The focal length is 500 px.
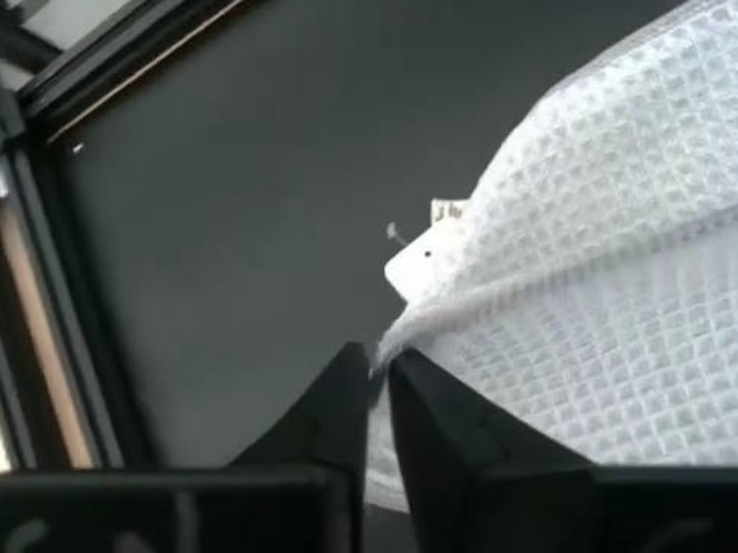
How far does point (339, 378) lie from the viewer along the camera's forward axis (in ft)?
0.277

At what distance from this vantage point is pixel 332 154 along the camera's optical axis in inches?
8.88

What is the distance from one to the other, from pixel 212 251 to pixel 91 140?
102 mm

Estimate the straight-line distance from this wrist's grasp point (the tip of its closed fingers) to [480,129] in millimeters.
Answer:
135

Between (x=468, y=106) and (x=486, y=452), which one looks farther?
(x=468, y=106)

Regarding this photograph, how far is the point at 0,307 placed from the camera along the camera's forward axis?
0.257m

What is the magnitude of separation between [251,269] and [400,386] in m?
0.158

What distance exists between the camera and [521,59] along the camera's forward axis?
0.206 m

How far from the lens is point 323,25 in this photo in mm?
231

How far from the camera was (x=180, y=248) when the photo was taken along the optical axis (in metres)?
0.244

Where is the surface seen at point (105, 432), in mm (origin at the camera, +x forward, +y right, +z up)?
(234, -130, -77)

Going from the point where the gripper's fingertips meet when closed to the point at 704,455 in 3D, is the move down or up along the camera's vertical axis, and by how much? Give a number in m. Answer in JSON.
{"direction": "down", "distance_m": 0.037}

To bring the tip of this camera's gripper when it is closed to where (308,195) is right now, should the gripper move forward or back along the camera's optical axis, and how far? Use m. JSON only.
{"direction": "forward", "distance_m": 0.118}

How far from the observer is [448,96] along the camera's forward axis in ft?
0.700

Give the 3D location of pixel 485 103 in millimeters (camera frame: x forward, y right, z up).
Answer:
(209, 47, 71)

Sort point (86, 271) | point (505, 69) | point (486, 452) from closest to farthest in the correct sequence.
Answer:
1. point (486, 452)
2. point (505, 69)
3. point (86, 271)

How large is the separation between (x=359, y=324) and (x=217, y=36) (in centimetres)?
16.1

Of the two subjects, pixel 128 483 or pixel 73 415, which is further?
pixel 73 415

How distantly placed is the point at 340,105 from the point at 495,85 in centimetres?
6.7

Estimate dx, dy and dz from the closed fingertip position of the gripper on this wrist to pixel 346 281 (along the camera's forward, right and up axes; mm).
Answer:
(111, -12, 18)

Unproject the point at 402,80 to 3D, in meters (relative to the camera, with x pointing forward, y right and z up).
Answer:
(0.219, 0.014, 0.086)

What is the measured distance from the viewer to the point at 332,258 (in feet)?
0.731

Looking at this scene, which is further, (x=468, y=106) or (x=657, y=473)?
(x=468, y=106)

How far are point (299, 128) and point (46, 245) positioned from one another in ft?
0.483

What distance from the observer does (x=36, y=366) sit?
25.6 centimetres

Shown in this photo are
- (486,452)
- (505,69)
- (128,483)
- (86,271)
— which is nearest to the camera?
(128,483)

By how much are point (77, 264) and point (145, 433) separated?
0.097 m
